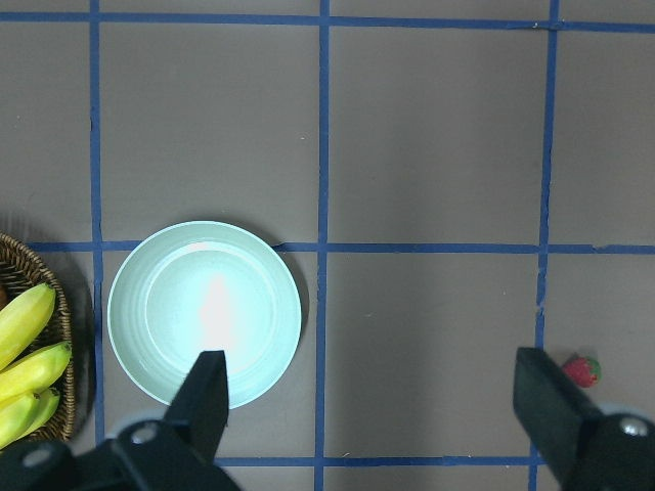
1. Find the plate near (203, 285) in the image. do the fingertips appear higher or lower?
Lower.
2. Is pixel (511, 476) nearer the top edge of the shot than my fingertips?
No.
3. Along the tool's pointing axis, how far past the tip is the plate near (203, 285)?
33.5 cm.
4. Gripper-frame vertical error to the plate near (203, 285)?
7.7 cm down.
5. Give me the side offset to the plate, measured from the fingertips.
16.0 cm left.
